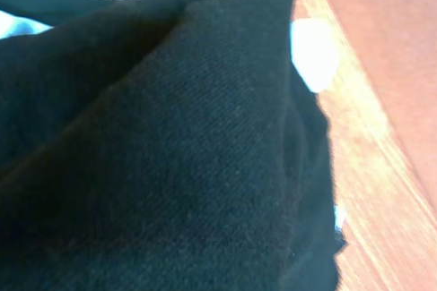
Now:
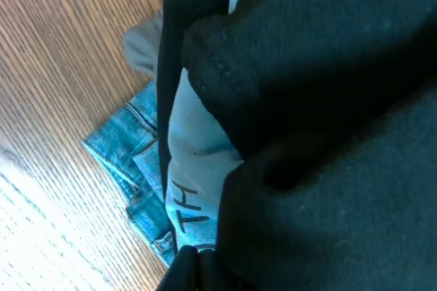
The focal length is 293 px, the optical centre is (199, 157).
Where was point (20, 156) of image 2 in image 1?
out of view
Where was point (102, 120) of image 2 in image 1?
out of view
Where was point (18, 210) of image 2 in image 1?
out of view
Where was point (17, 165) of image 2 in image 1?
out of view
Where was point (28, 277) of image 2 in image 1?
out of view
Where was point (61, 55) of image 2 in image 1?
out of view
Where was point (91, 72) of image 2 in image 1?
out of view
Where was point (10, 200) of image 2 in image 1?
out of view
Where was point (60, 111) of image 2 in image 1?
out of view
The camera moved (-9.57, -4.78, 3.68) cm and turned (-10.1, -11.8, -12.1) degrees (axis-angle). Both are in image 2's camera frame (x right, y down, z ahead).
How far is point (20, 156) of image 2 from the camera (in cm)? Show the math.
Match in image 1: out of view, so can't triangulate
Depth ≈ 19.7 cm
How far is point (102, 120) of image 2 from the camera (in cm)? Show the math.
Match in image 1: out of view, so can't triangulate
Depth ≈ 20.3 cm
